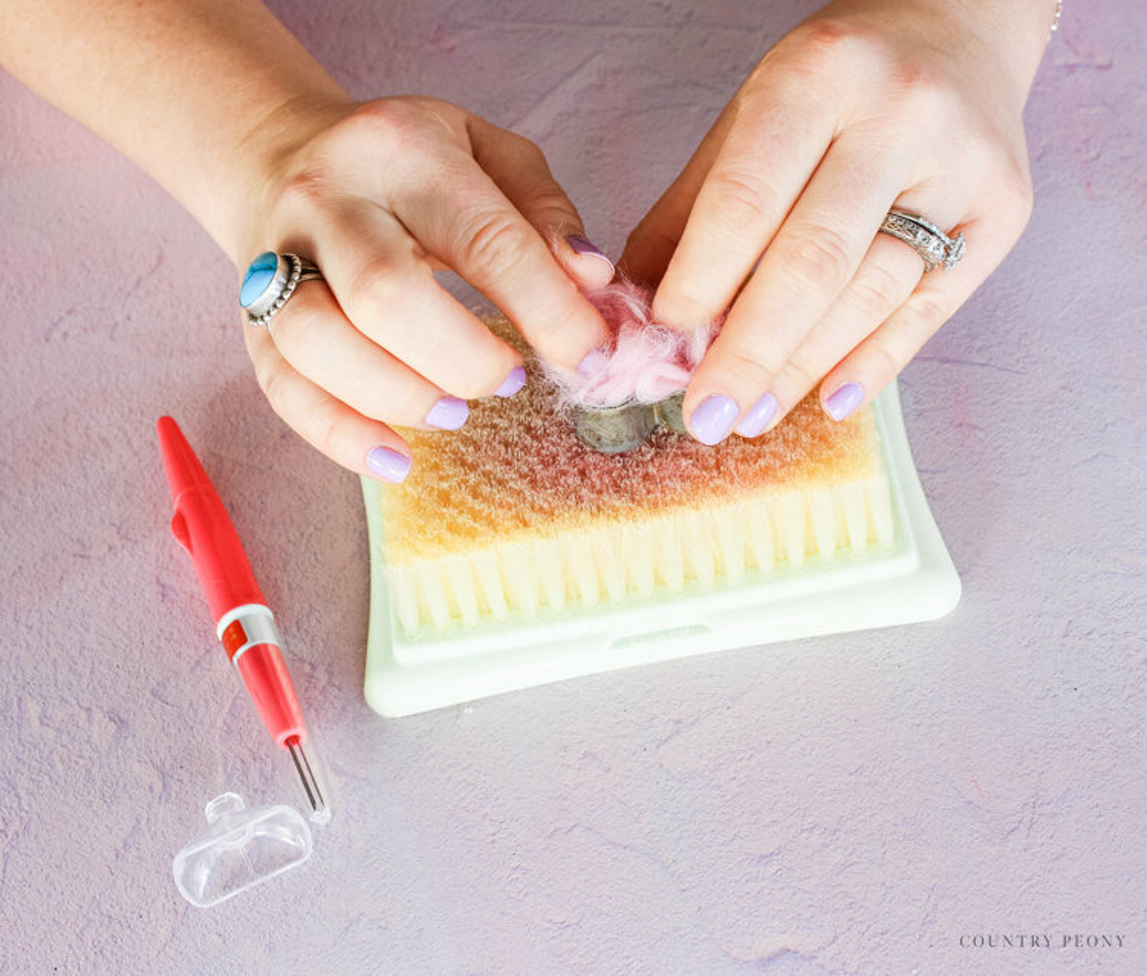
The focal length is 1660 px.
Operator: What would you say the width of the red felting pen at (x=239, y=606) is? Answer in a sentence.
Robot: That'd be about 1.2 centimetres.
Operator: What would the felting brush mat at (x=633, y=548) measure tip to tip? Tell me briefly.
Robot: Approximately 13.8 centimetres.
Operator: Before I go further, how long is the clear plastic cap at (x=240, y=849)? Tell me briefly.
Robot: 3.3 centimetres or so.
